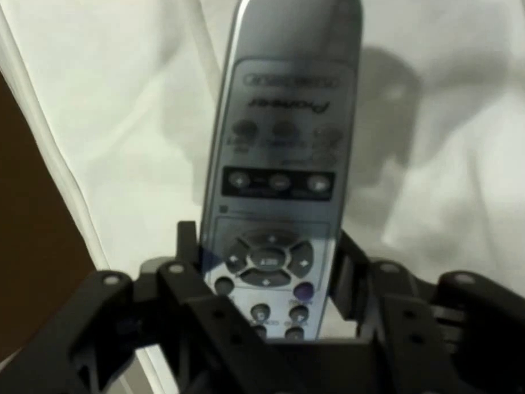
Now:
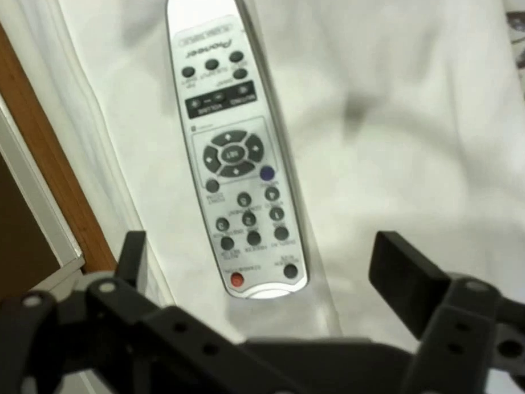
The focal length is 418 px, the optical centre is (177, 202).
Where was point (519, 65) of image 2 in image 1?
out of view
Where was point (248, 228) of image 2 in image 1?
hidden
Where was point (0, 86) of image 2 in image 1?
hidden
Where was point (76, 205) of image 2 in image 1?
hidden
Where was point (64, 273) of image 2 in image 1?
hidden
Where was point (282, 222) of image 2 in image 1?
hidden
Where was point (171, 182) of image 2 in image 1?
hidden
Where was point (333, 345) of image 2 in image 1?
on the gripper
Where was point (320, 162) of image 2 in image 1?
hidden
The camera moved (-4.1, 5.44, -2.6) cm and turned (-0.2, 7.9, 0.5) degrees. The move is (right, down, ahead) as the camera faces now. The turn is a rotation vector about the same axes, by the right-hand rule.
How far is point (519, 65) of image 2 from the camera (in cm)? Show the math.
In image 1: out of view, so can't triangulate
Depth ≈ 25.1 cm
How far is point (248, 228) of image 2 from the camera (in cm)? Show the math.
In image 1: hidden, so can't triangulate
Depth ≈ 21.3 cm
